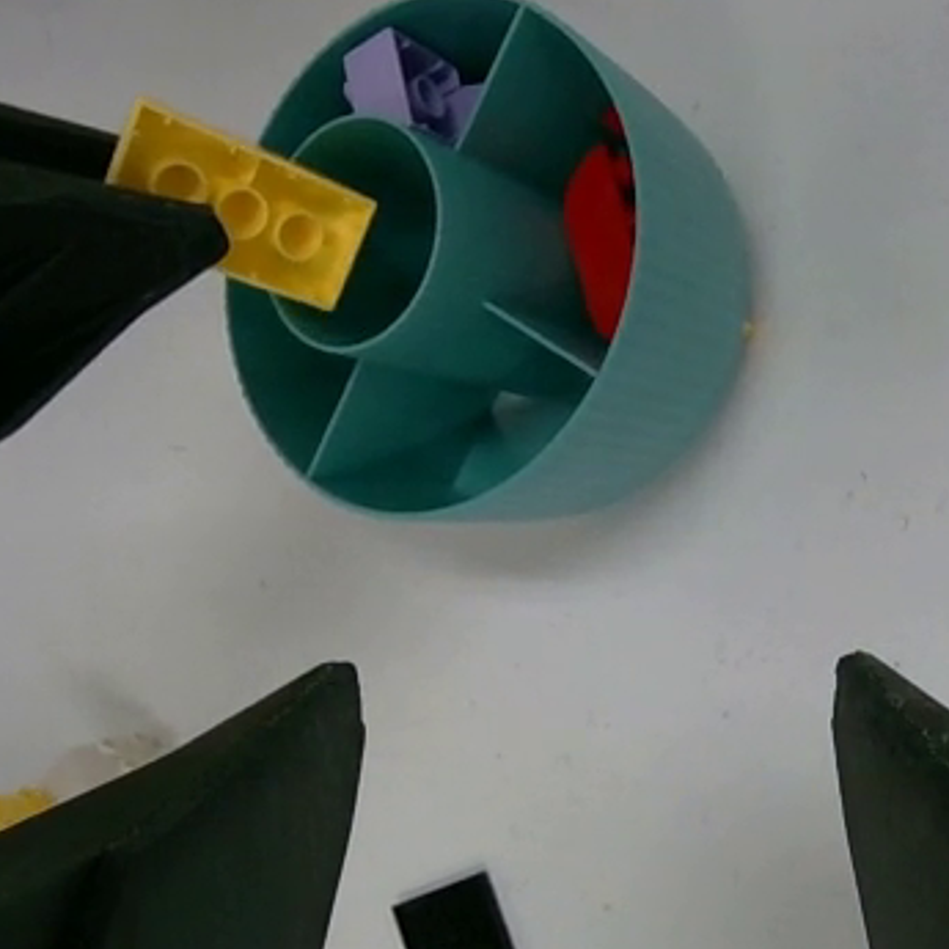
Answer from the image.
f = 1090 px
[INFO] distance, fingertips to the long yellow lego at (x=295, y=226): 17 cm
